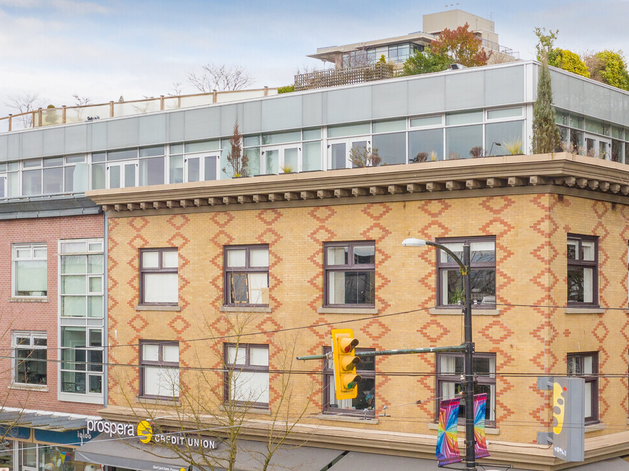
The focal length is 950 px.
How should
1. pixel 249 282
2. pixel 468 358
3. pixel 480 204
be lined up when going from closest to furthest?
pixel 468 358 < pixel 480 204 < pixel 249 282

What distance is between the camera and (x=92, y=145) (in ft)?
119

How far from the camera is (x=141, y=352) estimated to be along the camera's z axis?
3226 centimetres

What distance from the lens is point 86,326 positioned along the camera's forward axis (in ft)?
114

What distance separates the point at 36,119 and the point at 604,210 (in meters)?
25.9

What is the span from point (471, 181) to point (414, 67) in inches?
397

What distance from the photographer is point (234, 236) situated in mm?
30054

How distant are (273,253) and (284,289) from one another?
1.19 meters

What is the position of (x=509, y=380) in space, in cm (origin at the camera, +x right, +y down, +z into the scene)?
(503, 374, 2409)

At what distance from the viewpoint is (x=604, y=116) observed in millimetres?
28355

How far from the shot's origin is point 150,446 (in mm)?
30791

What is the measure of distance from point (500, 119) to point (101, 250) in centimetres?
1544

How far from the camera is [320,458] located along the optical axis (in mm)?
26786

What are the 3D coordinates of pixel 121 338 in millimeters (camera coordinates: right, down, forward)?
(-6672, 3575, 32924)

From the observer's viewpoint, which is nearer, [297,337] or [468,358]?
[468,358]

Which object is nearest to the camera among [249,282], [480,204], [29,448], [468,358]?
[468,358]

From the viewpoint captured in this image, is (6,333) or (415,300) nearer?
(415,300)

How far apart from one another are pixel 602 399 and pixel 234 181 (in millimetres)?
12660

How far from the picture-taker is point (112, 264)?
110 feet

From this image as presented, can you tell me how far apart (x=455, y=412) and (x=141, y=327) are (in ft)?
45.9

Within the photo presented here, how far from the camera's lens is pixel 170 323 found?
103ft

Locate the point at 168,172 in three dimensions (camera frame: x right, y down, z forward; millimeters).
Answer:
(-5160, -2184, 34068)
